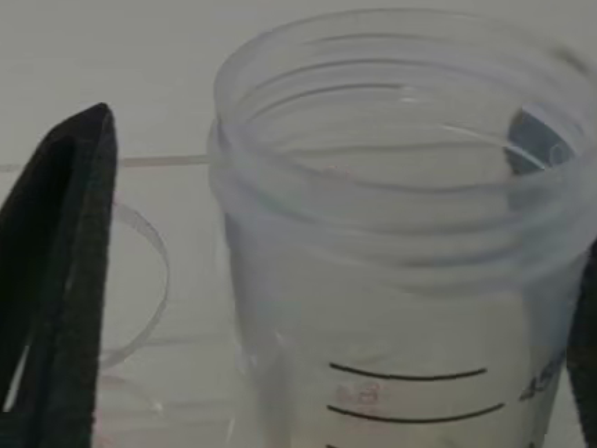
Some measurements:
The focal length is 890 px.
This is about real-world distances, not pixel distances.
Pixel (49, 4) is how far from pixel (140, 32)?
Answer:
4.5 centimeters
How far away does pixel (140, 32) sit from the point where this was shot?
Answer:
34.7 centimeters
How much more depth does pixel (33, 0) have than pixel (173, 133)?
Answer:
5.1 centimeters
